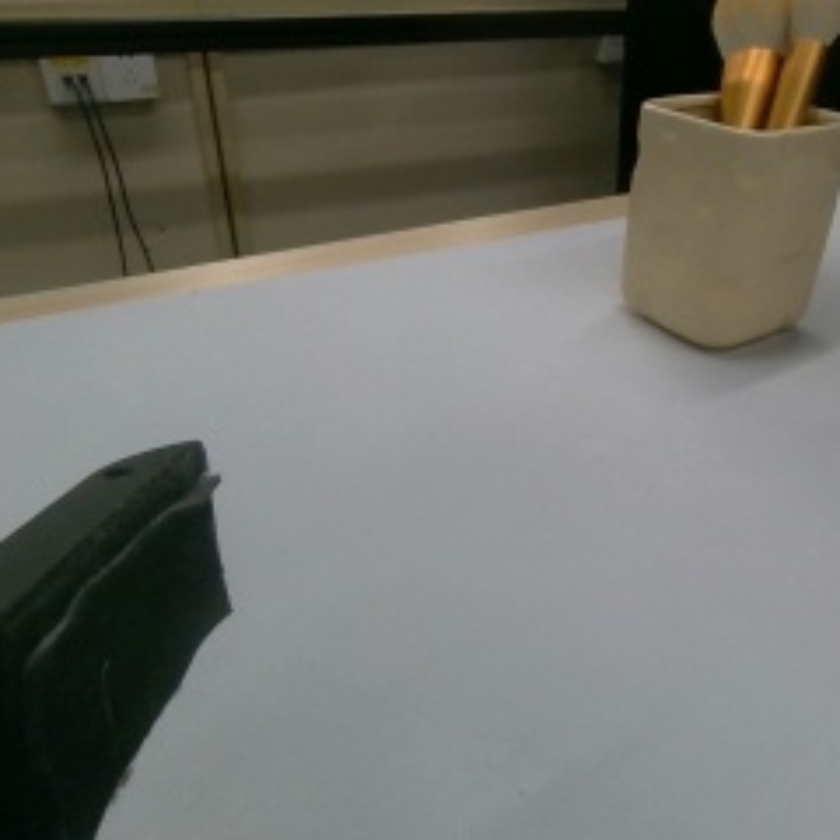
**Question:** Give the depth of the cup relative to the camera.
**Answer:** 34.0cm

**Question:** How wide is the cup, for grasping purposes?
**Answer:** 9.6cm

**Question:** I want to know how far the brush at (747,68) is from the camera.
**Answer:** 37.4cm

